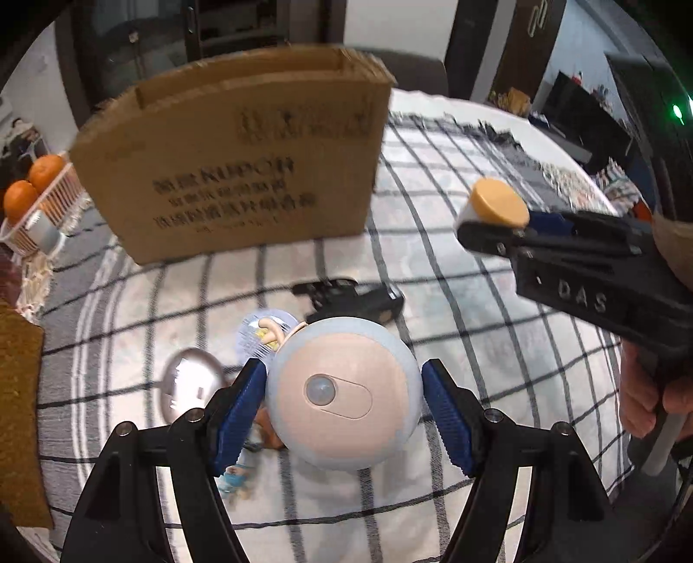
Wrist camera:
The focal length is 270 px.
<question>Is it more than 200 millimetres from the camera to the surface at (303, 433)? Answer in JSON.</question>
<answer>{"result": false}</answer>
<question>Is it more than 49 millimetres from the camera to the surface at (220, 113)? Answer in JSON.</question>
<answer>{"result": true}</answer>
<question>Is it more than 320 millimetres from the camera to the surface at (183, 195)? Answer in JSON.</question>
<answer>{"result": false}</answer>
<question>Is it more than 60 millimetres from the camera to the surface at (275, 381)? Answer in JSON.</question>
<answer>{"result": true}</answer>
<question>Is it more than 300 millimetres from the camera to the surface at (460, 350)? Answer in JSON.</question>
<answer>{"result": false}</answer>
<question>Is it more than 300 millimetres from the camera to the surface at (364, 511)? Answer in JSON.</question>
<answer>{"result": false}</answer>
